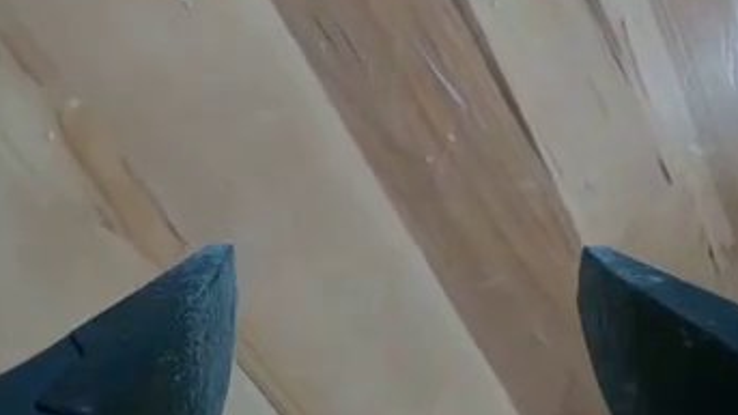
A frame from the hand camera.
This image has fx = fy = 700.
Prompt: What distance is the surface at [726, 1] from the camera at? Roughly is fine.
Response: 21 centimetres

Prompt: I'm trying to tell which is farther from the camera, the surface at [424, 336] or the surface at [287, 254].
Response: the surface at [424, 336]

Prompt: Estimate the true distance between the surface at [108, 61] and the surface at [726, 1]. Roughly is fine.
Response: 18 centimetres

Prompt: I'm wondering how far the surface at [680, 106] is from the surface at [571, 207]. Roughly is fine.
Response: 5 centimetres

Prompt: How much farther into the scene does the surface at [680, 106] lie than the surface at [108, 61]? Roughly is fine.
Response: 8 centimetres

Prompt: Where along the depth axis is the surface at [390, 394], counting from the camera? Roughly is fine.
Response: 18 centimetres

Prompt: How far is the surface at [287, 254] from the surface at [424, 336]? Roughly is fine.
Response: 5 centimetres

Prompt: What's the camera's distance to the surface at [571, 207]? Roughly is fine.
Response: 20 centimetres

